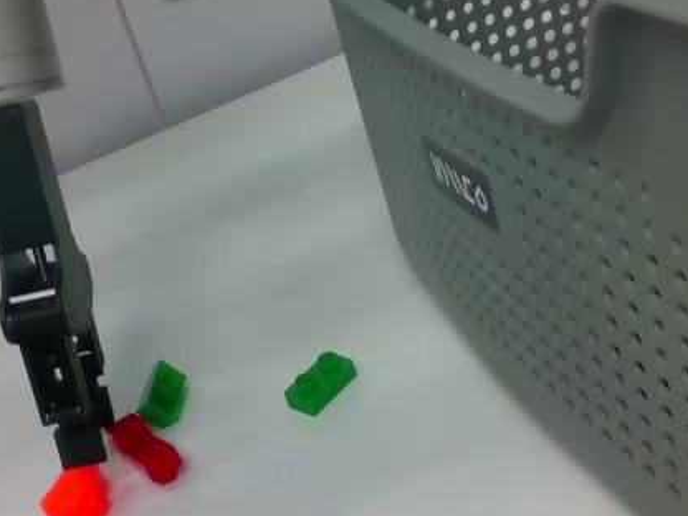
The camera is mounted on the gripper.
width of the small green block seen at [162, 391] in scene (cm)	2.1
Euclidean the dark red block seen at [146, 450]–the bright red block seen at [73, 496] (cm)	3.6
